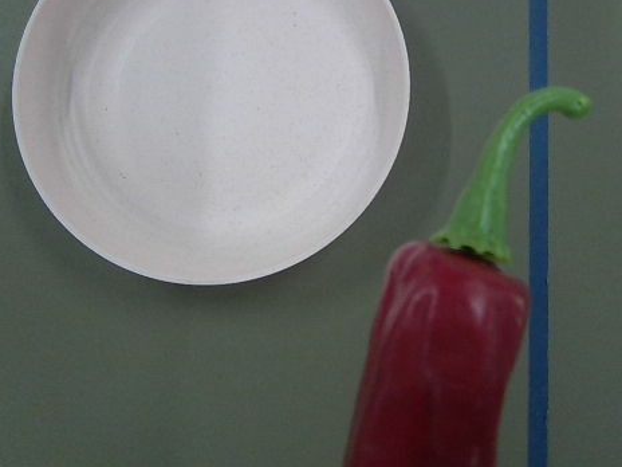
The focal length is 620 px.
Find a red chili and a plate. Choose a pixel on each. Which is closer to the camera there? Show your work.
Red chili: at (449, 325), depth: about 11.9 cm
Plate: at (211, 74), depth: about 33.9 cm
Compare the depths: 11.9 < 33.9
Answer: red chili
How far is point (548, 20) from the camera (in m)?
0.35
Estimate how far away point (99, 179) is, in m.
0.33
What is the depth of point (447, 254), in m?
0.13
